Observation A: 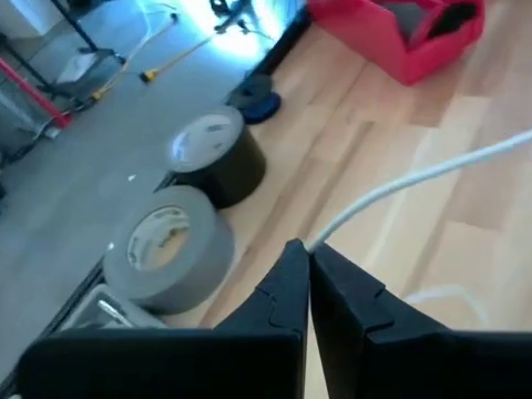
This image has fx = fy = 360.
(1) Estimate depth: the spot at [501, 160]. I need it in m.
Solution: 0.34
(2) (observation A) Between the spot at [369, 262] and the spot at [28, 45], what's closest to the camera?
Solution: spot at [369, 262]
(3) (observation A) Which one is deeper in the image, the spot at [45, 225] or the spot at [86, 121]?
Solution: spot at [86, 121]
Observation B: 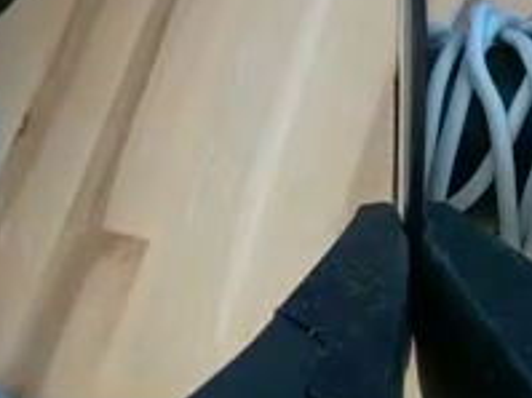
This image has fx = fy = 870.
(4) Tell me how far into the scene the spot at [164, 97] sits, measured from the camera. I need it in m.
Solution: 0.38
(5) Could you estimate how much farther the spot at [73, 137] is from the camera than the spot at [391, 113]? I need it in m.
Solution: 0.05
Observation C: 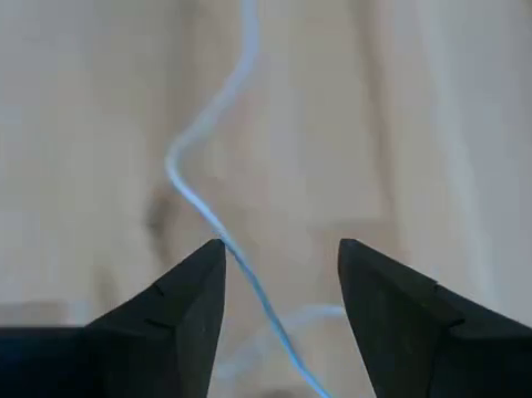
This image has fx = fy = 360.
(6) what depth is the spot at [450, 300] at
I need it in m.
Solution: 0.07
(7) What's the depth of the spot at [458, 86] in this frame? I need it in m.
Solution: 0.22
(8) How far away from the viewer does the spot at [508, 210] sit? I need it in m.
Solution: 0.21
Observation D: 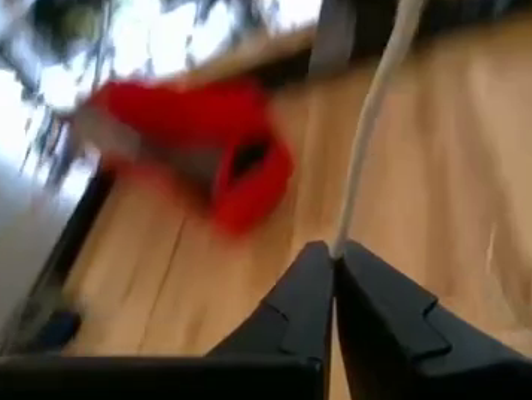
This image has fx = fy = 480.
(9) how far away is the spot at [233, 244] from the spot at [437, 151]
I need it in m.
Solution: 0.20
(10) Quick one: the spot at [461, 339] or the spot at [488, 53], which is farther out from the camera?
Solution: spot at [488, 53]
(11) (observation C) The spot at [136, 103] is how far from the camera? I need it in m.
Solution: 0.20
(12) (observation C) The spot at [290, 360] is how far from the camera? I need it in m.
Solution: 0.19
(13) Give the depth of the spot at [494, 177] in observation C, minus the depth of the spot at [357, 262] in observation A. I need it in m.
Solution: -0.12
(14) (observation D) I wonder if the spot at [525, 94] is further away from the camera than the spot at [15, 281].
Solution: No.
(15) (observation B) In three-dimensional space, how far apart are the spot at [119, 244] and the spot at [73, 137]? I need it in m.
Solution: 0.06
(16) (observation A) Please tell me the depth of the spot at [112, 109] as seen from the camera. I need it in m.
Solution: 2.59
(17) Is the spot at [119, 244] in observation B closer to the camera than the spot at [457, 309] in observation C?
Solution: No.
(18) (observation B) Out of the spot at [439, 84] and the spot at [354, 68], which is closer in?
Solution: spot at [439, 84]
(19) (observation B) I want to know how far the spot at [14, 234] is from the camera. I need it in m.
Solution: 0.38
